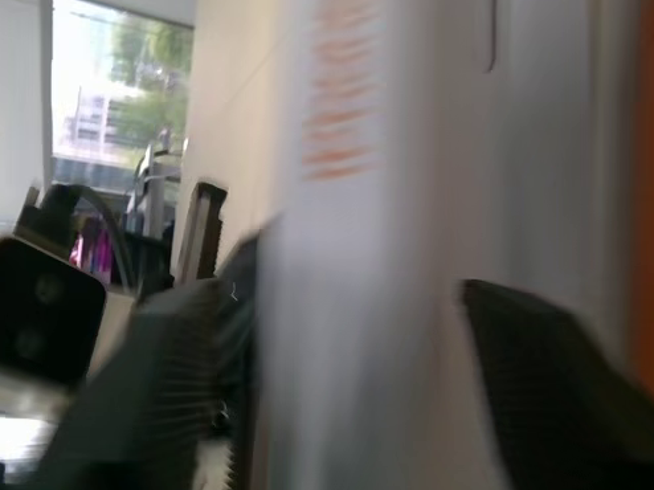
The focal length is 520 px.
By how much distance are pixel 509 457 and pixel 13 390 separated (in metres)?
0.14

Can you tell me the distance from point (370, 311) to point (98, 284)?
117 mm

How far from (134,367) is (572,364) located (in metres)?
0.06

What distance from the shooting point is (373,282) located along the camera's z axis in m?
0.09

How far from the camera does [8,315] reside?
146 millimetres

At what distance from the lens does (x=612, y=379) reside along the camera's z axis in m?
0.07

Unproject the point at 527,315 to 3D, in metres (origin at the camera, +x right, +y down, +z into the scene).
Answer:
(0.029, 0.010, 0.078)

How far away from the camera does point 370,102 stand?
10.1 centimetres

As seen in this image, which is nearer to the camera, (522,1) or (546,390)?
(546,390)

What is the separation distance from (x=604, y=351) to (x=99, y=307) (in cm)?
15.2

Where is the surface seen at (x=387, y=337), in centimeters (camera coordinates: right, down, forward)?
(1.0, 1.6, 9.1)

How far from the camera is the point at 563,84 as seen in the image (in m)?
0.14

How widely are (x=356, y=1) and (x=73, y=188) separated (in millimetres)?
140

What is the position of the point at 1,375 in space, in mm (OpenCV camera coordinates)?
(-93, 37, 143)

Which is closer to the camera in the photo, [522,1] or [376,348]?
[376,348]

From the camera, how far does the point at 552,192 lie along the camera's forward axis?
0.14 metres

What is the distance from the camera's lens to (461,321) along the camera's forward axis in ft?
0.31

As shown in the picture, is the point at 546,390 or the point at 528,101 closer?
the point at 546,390

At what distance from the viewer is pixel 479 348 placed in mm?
88

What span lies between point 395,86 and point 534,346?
54mm

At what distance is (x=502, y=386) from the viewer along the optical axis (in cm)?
8.3
